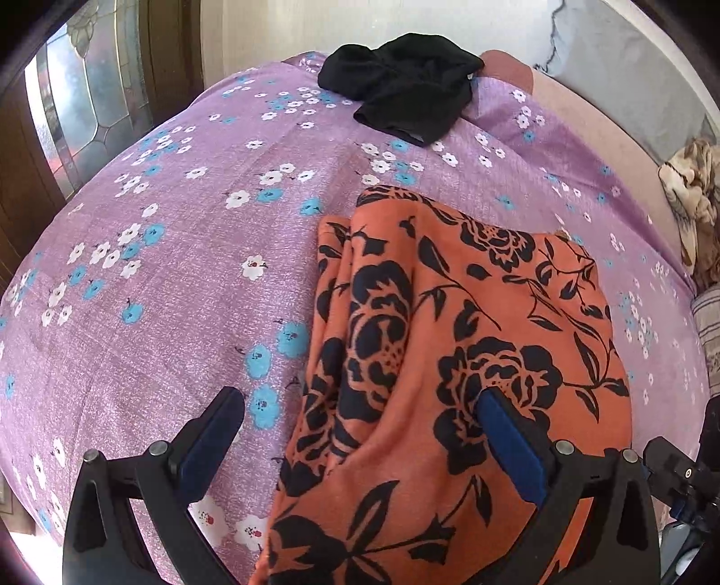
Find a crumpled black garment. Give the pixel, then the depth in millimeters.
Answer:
[405, 86], 310 millimeters

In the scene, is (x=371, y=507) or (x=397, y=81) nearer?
(x=371, y=507)

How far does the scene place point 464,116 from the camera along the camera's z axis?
0.390 m

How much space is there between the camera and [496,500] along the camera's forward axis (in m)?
0.081

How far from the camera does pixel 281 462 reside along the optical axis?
0.121m

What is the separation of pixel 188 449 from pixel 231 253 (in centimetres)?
15.8

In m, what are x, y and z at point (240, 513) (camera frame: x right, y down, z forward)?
(-0.061, 0.105, 0.104)

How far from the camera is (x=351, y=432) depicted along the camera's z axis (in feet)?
0.297

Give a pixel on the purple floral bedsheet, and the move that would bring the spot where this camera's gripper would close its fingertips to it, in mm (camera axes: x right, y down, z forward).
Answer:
[158,270], offset (-156, -65, 41)

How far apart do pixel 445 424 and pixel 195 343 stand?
14.7cm

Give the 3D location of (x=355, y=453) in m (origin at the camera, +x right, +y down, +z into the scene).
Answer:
(-0.001, 0.049, 0.085)

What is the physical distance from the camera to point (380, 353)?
4.06 inches

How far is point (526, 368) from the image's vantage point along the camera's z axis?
115 millimetres

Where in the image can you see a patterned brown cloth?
(693, 216)

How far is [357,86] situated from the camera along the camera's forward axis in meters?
0.329

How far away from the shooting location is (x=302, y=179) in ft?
0.804

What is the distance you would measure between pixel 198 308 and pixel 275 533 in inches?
5.80

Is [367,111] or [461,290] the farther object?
[367,111]

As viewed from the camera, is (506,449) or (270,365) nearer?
(506,449)
